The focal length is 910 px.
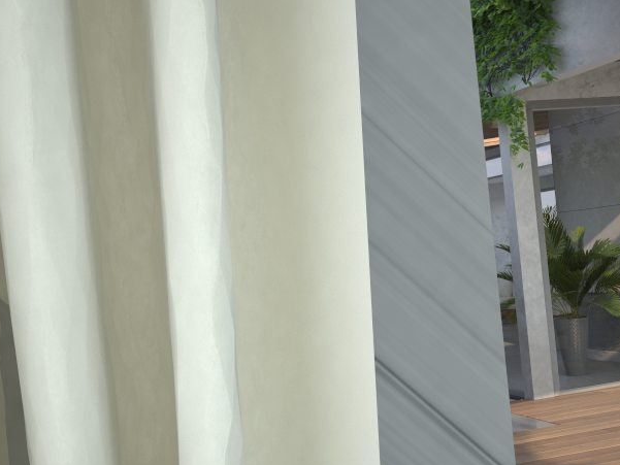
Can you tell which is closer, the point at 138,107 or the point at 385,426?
the point at 138,107

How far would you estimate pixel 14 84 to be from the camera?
0.52 metres

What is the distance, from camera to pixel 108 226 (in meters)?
0.63

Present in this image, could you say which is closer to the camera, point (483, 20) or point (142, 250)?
point (142, 250)

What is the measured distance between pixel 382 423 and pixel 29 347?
1.09ft

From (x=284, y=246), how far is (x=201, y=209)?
122 millimetres

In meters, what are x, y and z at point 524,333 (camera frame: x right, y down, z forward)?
(1.91, 0.90, 8.23)

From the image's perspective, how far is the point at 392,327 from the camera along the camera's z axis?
0.76 metres

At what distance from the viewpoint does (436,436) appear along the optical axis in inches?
30.4

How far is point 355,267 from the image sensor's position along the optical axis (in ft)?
1.97

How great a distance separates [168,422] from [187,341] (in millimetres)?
115

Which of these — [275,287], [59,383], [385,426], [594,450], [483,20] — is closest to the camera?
[59,383]

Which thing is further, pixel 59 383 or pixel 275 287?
pixel 275 287

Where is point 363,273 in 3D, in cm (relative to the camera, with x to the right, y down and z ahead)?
(3, 3, 60)

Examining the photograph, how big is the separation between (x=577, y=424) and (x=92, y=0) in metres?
6.88

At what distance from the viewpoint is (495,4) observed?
7.45 m

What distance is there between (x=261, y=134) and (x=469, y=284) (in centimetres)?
25

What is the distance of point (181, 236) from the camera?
21.6 inches

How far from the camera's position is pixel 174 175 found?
55 centimetres

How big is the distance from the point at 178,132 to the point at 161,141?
2cm

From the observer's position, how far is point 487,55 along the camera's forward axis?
8201 mm

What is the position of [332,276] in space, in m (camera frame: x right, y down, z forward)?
(0.02, 0.03, 0.62)

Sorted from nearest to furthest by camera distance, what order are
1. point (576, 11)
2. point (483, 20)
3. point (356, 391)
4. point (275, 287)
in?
point (356, 391) → point (275, 287) → point (576, 11) → point (483, 20)
